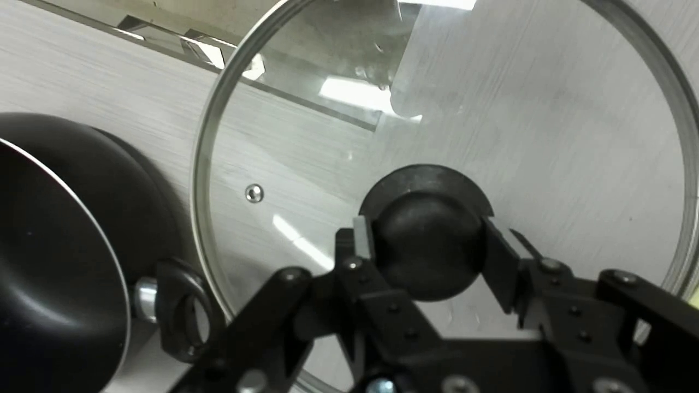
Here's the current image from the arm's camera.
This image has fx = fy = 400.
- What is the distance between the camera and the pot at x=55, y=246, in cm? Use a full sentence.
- The camera is separated from the pot at x=55, y=246 by 41.3 cm.
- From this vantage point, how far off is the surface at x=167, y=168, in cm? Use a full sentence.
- The surface at x=167, y=168 lies at roughly 37.2 cm from the camera.
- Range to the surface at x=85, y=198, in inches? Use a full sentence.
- The surface at x=85, y=198 is at a depth of 10.8 in.
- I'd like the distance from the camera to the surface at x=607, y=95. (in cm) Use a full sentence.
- In this image, the depth of the surface at x=607, y=95 is roughly 31.9 cm.
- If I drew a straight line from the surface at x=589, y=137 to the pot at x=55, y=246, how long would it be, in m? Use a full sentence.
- The vector from the surface at x=589, y=137 to the pot at x=55, y=246 has a length of 0.515 m.
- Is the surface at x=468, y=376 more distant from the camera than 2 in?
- yes
